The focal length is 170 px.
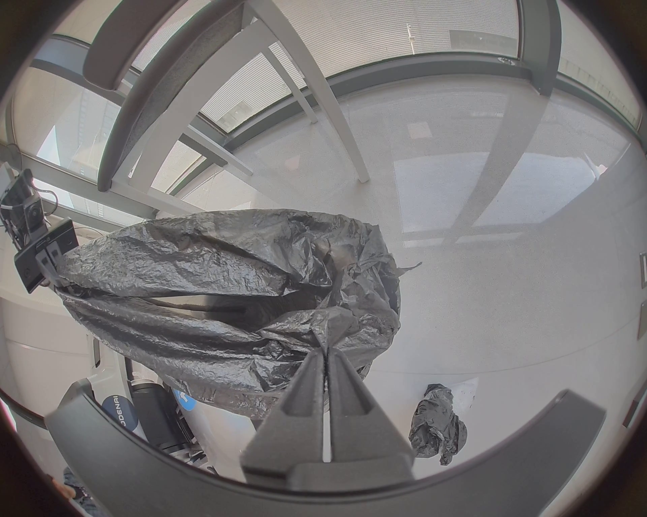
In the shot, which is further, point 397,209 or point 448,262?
point 397,209

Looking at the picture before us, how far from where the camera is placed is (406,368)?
294 mm

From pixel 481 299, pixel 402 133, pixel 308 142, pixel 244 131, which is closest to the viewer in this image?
pixel 481 299

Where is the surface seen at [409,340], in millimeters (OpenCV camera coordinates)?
(172, 161, 305)

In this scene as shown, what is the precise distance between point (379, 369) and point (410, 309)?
144 millimetres

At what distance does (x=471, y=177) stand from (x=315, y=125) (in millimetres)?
535

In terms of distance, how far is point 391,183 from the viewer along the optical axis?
382mm

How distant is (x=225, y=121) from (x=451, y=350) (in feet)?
3.991

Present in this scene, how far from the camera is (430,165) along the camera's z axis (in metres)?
0.343

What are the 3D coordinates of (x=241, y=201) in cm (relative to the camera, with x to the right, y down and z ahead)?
(-32.4, -23.0, 63.1)

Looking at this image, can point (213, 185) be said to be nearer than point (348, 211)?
No

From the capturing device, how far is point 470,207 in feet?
0.951

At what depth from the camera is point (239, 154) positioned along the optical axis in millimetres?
727

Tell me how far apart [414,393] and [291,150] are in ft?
2.575

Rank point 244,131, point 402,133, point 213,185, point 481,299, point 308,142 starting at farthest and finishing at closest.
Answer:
point 213,185
point 244,131
point 308,142
point 402,133
point 481,299

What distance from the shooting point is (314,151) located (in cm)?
51.0

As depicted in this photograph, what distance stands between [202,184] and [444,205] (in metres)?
1.188

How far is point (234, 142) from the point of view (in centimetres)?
71.0

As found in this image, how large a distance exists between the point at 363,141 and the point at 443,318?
495mm

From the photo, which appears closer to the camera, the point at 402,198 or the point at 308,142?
the point at 402,198

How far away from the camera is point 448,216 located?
311 mm

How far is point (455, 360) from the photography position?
254 millimetres

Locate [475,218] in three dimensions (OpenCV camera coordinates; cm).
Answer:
(31.6, -8.5, 28.3)
